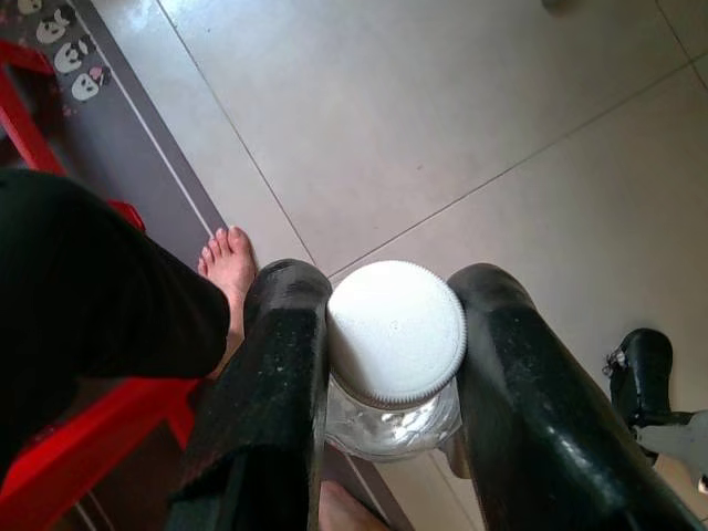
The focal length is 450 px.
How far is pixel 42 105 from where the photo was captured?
690mm

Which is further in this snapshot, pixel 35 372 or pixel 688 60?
pixel 688 60

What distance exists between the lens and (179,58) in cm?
67.2

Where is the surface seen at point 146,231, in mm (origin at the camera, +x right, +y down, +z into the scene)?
(-322, -45, 698)

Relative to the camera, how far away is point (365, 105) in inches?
25.62

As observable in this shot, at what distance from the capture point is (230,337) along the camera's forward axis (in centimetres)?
53.7

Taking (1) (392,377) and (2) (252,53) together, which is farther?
(2) (252,53)

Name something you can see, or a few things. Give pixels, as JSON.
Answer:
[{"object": "white-lidded glass jar", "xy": [395, 343]}]

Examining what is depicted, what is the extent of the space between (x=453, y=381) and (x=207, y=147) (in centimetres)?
66.6

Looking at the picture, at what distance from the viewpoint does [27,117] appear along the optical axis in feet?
2.014

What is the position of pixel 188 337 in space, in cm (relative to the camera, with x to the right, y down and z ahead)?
(-15.1, 7.0, 40.8)

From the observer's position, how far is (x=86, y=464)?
1.372 ft

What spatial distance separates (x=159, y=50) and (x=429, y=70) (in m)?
0.403

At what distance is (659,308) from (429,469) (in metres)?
0.412

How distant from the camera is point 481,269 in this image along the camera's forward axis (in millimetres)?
94

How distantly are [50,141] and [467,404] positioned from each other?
815 millimetres

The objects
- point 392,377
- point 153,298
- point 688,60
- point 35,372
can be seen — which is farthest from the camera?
point 688,60

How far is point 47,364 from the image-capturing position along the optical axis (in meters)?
0.254
